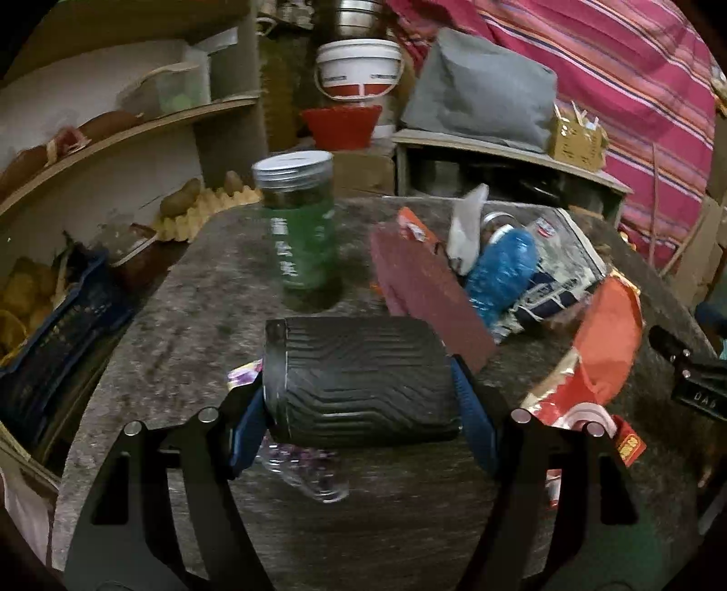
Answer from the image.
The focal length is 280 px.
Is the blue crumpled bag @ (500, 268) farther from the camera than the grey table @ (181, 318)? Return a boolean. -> False
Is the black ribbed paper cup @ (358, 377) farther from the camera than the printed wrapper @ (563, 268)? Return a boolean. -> False
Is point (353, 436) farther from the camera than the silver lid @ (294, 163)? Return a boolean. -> False
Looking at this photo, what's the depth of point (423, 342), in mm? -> 109mm
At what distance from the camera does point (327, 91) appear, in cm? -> 78.0cm
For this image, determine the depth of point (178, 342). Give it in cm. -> 21.0cm
